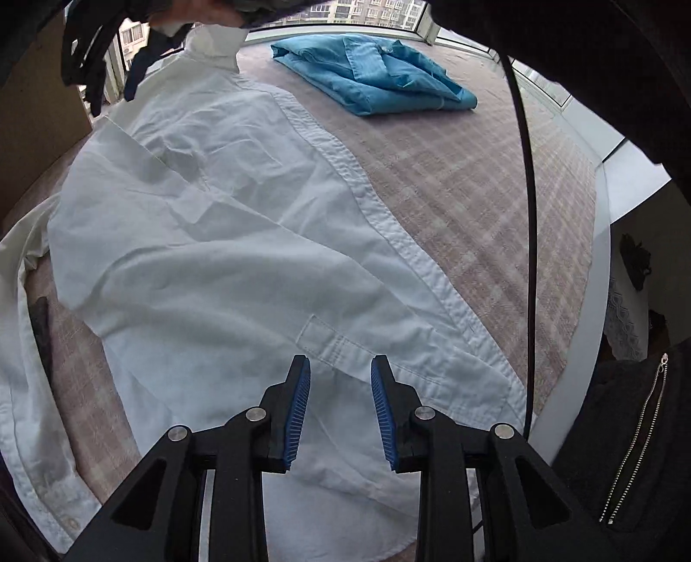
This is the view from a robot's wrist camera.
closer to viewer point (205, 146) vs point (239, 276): point (239, 276)
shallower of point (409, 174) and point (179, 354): point (179, 354)
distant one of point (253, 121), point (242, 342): point (253, 121)
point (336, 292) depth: 17.4 centimeters
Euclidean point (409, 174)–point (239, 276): 21.2 centimeters
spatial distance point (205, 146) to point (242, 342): 19.5 centimeters
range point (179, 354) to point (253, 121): 23.9 centimeters
